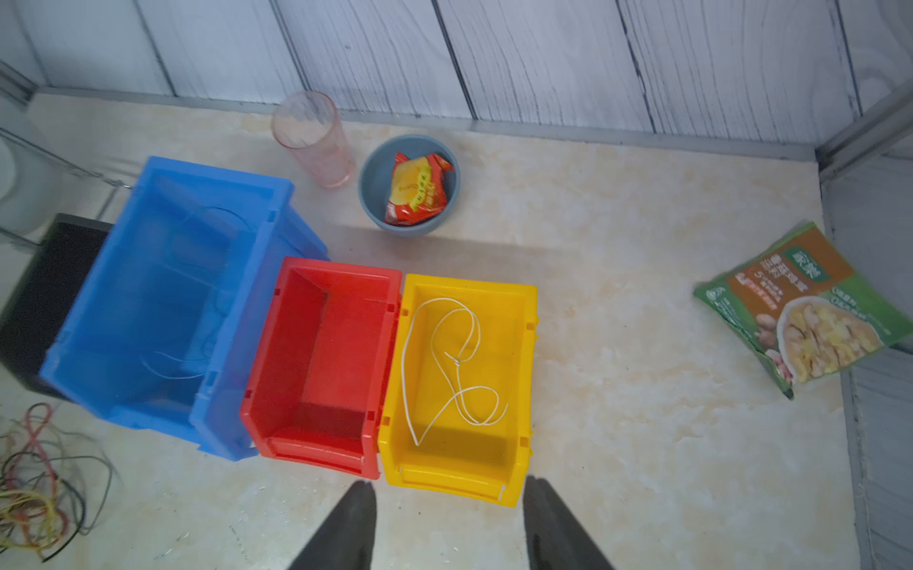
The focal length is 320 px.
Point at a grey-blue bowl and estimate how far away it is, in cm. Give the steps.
Pixel: (416, 145)
Edges: (363, 167), (454, 201)
Size in the image = sqrt((454 - 363)^2 + (201 - 167)^2) = 97 px
True size: about 11.3 cm
Distance = focal length * true size / size in the image = 320 * 11.3 / 97 = 37.3 cm
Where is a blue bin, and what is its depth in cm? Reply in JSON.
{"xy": [153, 351], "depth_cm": 33.0}
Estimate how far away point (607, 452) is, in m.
0.315
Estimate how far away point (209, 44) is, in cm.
39.6
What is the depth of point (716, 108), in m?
0.350
